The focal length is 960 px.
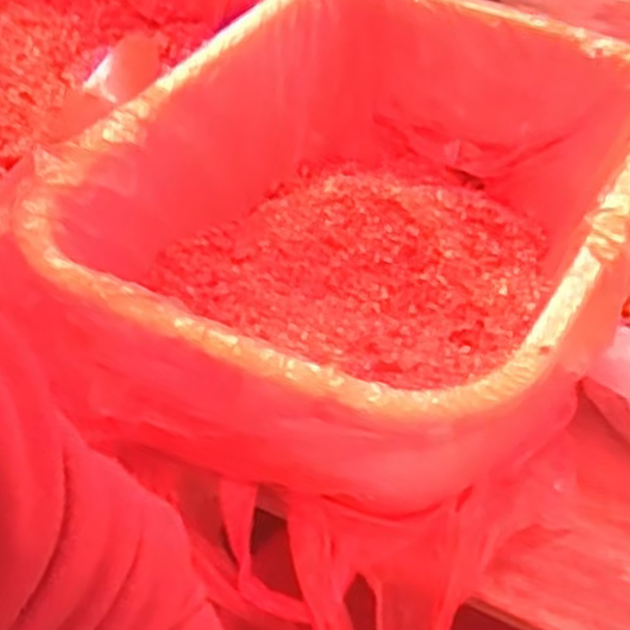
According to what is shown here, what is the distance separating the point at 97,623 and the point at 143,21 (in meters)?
0.612

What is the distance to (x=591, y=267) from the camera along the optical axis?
494 mm

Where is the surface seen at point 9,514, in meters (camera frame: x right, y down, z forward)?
(-0.091, 0.060, 0.304)

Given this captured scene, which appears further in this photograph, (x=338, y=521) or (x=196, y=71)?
(x=196, y=71)

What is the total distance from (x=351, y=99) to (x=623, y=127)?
0.724 feet

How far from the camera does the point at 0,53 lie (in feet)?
2.717

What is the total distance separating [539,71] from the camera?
0.709 meters

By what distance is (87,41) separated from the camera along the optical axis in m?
0.844

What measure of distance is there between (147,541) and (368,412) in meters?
0.113

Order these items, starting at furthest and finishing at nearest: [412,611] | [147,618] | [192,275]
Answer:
[192,275] → [412,611] → [147,618]

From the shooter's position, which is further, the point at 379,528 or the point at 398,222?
the point at 398,222

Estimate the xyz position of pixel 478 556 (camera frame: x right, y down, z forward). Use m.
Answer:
(0.088, 0.129, 0.506)

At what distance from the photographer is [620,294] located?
1.648 ft

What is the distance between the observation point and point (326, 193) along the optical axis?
2.190 ft

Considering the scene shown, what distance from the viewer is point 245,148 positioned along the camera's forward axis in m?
0.698

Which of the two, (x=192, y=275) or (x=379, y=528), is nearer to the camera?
(x=379, y=528)

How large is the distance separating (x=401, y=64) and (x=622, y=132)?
0.196m

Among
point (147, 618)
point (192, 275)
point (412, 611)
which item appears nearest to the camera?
point (147, 618)

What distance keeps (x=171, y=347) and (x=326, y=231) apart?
20.3 cm

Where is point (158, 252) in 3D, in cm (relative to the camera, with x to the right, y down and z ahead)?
(-10.0, -4.1, 64.5)

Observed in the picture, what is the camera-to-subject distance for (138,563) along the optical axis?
1.212 feet

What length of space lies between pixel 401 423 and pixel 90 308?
169mm

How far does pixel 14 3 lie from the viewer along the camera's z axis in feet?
2.795
